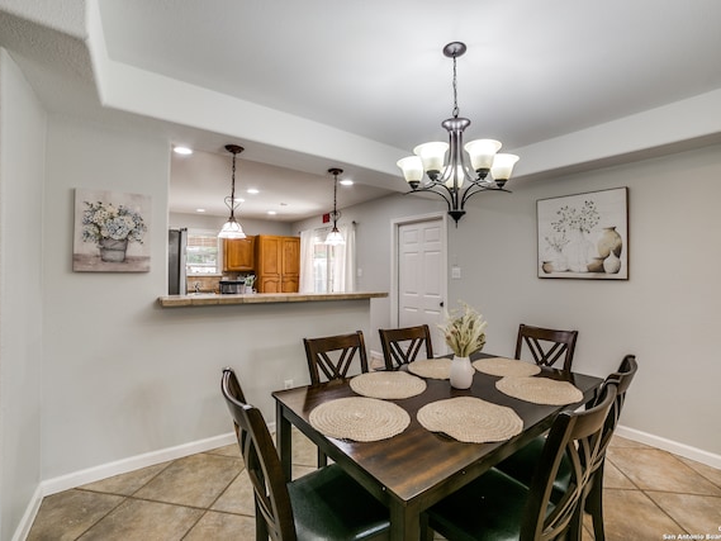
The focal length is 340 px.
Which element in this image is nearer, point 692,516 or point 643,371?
point 692,516

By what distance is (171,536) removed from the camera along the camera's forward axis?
1.69m

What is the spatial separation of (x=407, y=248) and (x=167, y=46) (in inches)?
134

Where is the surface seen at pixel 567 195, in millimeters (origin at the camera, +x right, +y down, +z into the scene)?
(1842, -666, 3036)

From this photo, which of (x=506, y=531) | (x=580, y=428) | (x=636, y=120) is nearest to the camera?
(x=580, y=428)

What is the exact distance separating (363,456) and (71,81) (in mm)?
2103

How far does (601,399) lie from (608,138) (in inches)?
86.9

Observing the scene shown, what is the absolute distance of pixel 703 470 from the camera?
225 cm

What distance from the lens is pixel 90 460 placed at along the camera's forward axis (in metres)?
2.14

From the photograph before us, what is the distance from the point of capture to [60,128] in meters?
2.02

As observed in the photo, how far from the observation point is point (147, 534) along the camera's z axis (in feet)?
5.59

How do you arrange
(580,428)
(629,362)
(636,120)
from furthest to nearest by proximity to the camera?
(636,120)
(629,362)
(580,428)

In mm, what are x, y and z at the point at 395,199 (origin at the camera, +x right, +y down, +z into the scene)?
(493, -973, 4718)

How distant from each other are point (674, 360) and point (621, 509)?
1.27 metres

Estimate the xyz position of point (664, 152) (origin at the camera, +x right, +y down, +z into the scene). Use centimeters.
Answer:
(221, -85, 246)

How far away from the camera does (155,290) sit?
2314 mm

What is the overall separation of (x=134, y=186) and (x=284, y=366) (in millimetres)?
1677

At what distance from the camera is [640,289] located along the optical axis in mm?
2647

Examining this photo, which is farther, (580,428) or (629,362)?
(629,362)

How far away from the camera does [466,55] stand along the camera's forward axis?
180cm

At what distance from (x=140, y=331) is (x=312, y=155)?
1.70 m

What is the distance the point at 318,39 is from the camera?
5.60 feet
